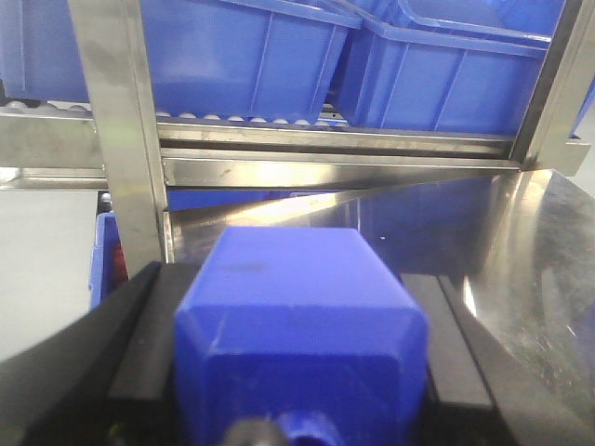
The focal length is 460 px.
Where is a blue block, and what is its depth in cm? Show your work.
Pixel: (300, 334)
Edges: (176, 336), (427, 336)
Size in pixels = 427 - 176 = 251 px
True size ~ 4.1 cm
Depth = focal length * true size / size in pixels = 460 * 4.1 / 251 = 7.5 cm
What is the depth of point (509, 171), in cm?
73.2
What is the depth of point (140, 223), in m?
0.57
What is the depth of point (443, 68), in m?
0.68
